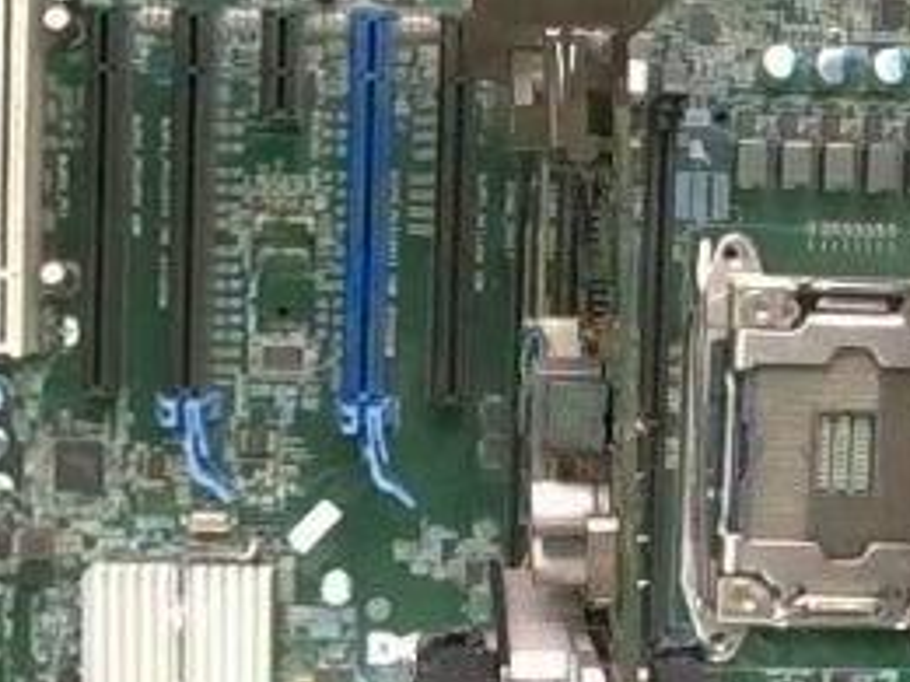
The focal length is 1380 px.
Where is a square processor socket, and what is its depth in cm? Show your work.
Pixel: (841, 393)
Edges: (837, 626), (843, 280)
Apparent size = sqrt((843 - 837)**2 + (626 - 280)**2) = 346 px
Physical size ~ 8.2 cm
Distance from the camera = focal length * physical size / apparent size = 1380 * 8.2 / 346 = 32.7 cm
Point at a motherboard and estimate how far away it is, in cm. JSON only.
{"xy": [264, 306], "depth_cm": 32.3}
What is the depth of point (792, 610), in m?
0.33
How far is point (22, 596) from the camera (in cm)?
32.3
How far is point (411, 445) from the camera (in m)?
0.33
